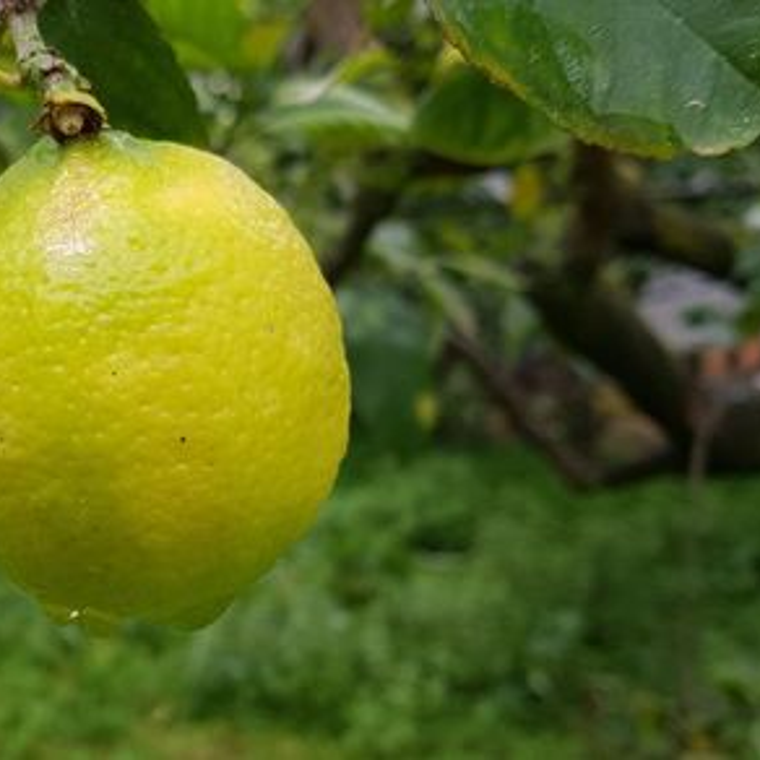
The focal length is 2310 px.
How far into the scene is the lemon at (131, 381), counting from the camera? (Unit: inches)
~14.6 in
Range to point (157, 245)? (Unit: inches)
~14.8 in
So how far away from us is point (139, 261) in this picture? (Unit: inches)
~14.8 in
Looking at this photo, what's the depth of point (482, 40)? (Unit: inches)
~14.1 in
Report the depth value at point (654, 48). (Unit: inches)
~14.1 in
